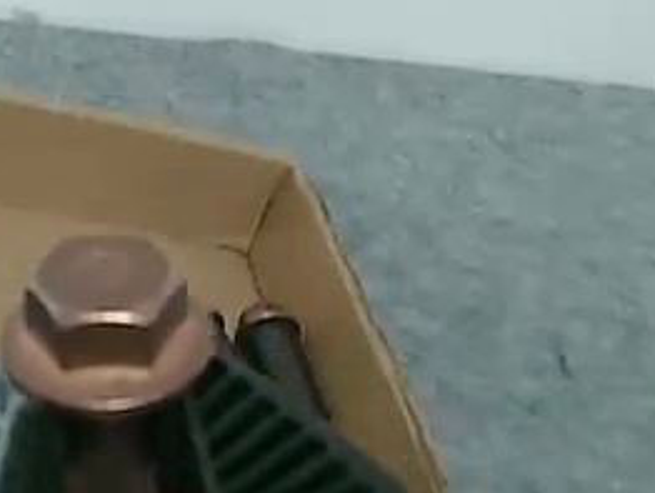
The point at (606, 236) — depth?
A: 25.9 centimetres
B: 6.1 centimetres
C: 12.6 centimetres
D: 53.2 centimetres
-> D
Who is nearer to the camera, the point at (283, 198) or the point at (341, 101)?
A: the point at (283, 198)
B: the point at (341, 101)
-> A
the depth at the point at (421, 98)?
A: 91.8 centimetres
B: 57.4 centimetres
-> B
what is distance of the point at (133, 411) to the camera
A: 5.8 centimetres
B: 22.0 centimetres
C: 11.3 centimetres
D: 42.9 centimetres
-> C
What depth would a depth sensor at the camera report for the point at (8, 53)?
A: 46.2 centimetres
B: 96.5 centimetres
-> A
